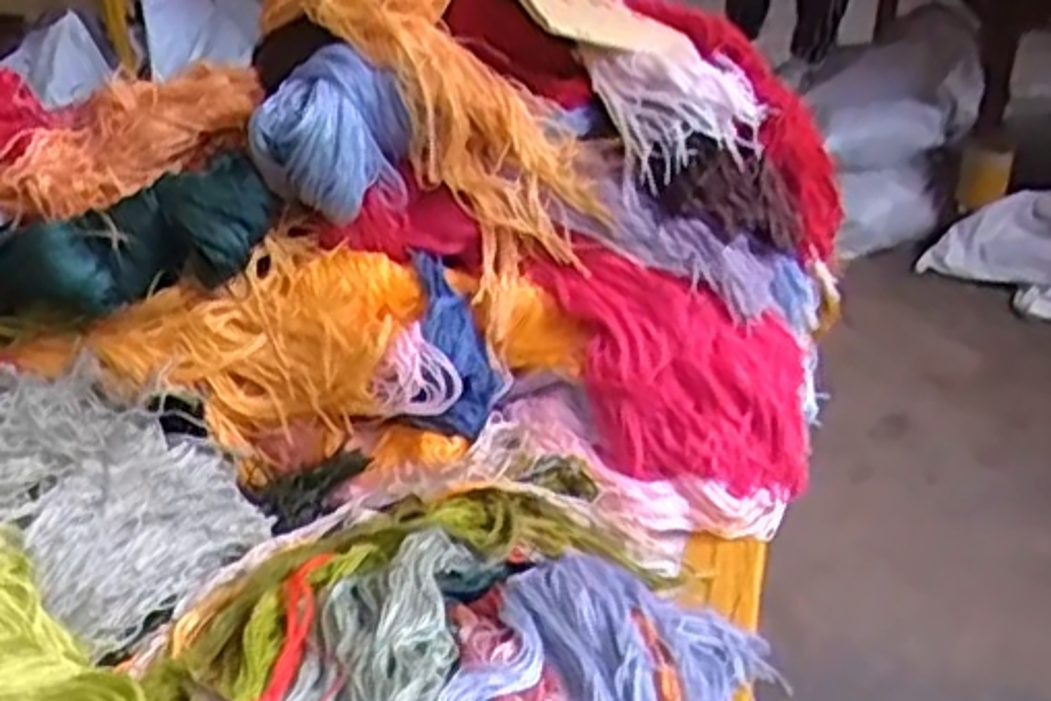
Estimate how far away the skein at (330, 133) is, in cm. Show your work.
Opposite edges: (392, 77), (277, 193)
Actual size ≈ 10.2 cm
Size in the image = sqrt((392 - 277)^2 + (193 - 77)^2) = 163 px
Focal length ≈ 1170 px
Depth = focal length * actual size / size in the image = 1170 * 10.2 / 163 = 73.2 cm
